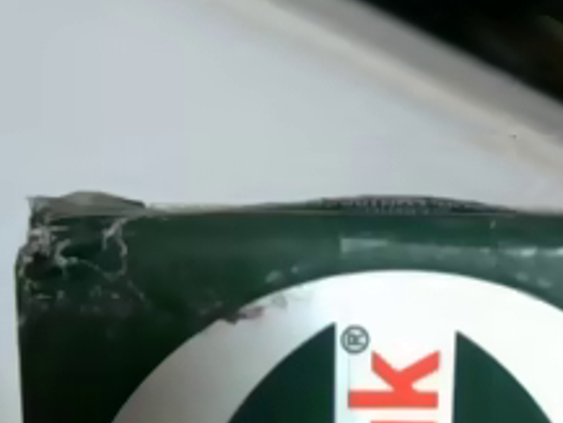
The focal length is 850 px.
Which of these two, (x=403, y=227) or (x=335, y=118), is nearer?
(x=403, y=227)

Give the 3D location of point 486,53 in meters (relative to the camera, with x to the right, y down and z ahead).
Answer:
(0.126, -0.097, 0.515)

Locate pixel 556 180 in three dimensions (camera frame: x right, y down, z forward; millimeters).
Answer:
(171, -19, 515)

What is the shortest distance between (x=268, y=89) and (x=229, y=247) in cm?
41.9

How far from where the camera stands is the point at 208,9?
0.463m

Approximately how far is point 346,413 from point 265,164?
0.437 meters

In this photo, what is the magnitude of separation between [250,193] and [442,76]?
0.134 m

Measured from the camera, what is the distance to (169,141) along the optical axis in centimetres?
49.6

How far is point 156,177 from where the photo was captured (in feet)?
1.663

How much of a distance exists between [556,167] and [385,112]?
0.115 meters

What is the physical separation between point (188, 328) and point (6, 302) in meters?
0.507

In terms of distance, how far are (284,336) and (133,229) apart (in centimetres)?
1.5

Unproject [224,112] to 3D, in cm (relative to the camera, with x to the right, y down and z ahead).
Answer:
(-3.1, -5.5, 48.9)

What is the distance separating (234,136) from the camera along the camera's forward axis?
1.627ft

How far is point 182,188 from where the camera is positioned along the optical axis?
512 mm

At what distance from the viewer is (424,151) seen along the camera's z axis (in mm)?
503

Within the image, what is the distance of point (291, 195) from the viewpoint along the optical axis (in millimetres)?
516

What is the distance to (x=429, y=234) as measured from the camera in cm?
6.9

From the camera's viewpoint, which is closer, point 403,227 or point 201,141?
point 403,227

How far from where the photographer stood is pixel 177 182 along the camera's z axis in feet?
1.669
